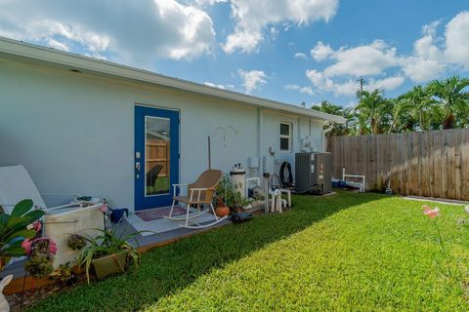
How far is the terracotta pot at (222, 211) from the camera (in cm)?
420.3
